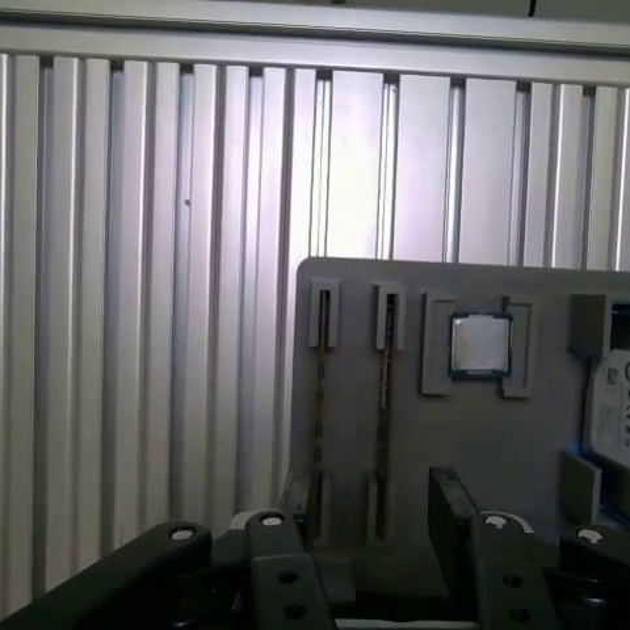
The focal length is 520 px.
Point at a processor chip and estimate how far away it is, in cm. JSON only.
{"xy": [481, 344], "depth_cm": 28.9}
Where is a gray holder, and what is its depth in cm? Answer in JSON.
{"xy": [505, 446], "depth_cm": 30.3}
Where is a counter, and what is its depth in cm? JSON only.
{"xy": [112, 327], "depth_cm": 30.2}
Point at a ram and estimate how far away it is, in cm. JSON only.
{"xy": [383, 408], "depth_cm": 29.8}
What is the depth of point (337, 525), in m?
0.301
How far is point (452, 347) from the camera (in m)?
0.288
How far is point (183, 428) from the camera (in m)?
0.306
